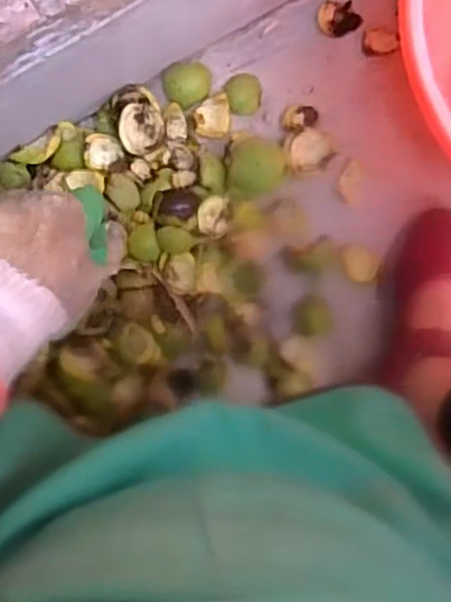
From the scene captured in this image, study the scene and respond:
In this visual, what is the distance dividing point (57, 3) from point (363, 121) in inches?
13.49

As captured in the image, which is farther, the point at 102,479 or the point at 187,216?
the point at 187,216

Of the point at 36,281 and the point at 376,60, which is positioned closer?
the point at 36,281

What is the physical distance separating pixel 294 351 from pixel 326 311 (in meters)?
0.047

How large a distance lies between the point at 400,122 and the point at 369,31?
3.38 inches

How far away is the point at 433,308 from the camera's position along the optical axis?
1.963ft

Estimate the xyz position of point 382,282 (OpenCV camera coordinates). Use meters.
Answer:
(0.145, -0.017, 0.661)

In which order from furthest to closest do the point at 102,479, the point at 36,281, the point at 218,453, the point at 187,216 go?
the point at 187,216 → the point at 218,453 → the point at 102,479 → the point at 36,281

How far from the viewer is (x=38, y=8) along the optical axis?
1.318ft

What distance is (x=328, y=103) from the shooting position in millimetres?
662

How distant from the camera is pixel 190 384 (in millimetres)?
656

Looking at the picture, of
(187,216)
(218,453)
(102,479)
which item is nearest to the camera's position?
(102,479)

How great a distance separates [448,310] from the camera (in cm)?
60.7

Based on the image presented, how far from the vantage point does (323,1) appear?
2.122 feet

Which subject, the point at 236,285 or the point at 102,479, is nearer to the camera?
the point at 102,479

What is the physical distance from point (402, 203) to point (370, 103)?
0.097 metres

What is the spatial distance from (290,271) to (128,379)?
18.3 centimetres

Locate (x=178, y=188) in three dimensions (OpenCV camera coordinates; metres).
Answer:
(-0.043, -0.102, 0.631)

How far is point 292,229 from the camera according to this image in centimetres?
65.8

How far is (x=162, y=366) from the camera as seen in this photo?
641 millimetres

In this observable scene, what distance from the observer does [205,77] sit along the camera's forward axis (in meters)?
0.637

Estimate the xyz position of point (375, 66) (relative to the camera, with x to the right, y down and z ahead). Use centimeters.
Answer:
(13.7, -21.6, 65.9)

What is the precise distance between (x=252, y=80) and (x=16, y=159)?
0.748 ft
